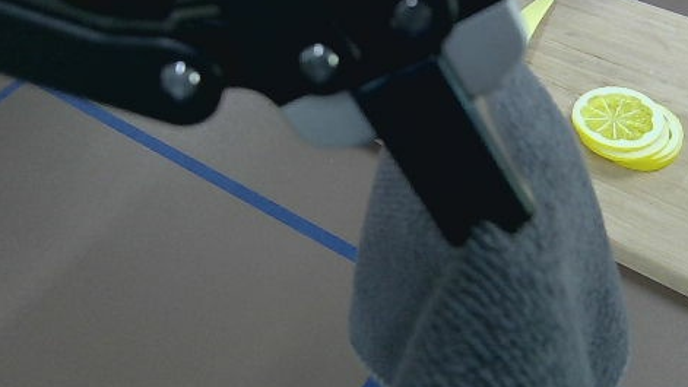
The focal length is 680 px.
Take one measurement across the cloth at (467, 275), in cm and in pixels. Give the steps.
True span ≈ 7.4 cm
Endpoints: (355, 275), (617, 275)
Span in the image = 617 − 355 = 262 px
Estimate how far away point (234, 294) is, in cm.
42.0
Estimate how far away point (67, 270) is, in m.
0.439
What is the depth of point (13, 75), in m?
0.100
